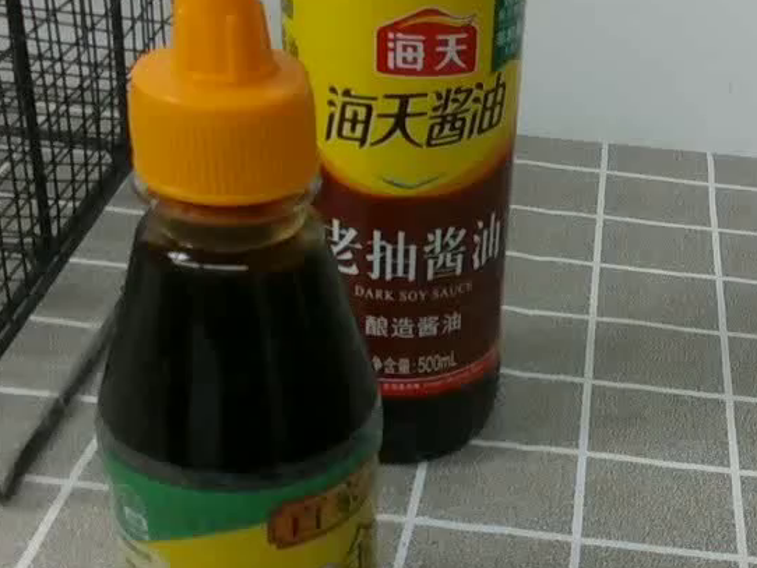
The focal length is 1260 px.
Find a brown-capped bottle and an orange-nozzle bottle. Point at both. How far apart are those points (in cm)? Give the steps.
Brown-capped bottle: at (409, 154), depth ≈ 32.3 cm
Orange-nozzle bottle: at (236, 405), depth ≈ 23.4 cm
Offset across the image ≈ 6.6 cm
Depth offset = 32.3 − 23.4 = 8.9 cm
Straight-line distance = √(offset across the image² + depth offset²) = √(6.6² + 8.9²) = 11.1 cm
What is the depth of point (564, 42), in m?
0.562
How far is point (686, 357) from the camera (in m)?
0.448
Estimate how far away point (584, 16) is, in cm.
55.3
